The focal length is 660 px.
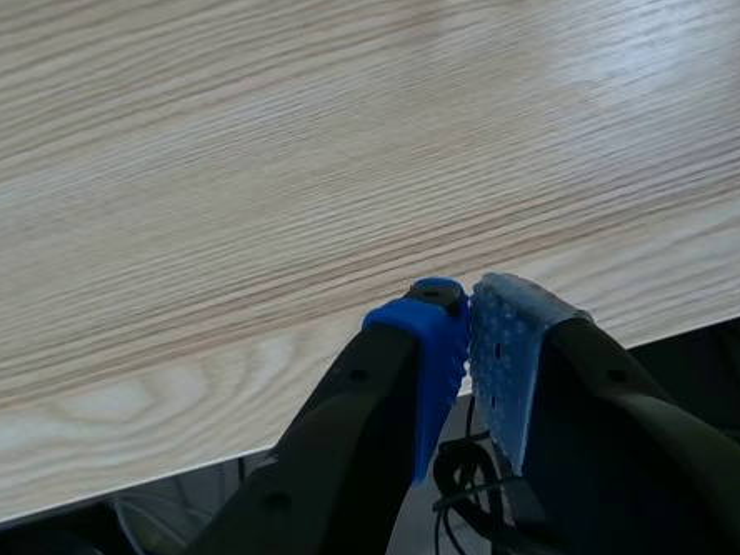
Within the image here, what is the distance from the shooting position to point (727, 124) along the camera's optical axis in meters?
0.200

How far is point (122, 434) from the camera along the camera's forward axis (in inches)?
9.00

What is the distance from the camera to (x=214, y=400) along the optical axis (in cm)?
22.3

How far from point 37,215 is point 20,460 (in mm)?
88

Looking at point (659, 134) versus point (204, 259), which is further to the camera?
point (204, 259)

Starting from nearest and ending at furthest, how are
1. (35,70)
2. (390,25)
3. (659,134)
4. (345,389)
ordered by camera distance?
(345,389) → (659,134) → (390,25) → (35,70)

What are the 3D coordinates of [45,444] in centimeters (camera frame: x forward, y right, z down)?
(23.4, -11.2, 5.8)

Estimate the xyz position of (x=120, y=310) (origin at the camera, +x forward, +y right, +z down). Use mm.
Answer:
(236, -87, 12)

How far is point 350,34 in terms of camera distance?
23.4cm

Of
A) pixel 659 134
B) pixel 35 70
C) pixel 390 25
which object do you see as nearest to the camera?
pixel 659 134

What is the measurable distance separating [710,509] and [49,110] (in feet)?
0.865

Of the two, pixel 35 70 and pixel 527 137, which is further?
pixel 35 70

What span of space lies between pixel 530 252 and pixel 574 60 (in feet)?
0.220

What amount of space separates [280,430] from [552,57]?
0.153 m

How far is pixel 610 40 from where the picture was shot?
0.213 meters

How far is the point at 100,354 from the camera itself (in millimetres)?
235

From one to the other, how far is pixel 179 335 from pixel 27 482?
2.90 inches

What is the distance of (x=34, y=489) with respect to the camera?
0.233 meters

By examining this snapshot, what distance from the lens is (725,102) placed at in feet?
0.660

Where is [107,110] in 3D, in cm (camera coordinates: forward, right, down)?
(25.1, -9.8, -6.2)

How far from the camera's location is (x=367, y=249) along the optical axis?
220 millimetres

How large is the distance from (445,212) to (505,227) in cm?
2.0

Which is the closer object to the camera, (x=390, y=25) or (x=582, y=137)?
(x=582, y=137)
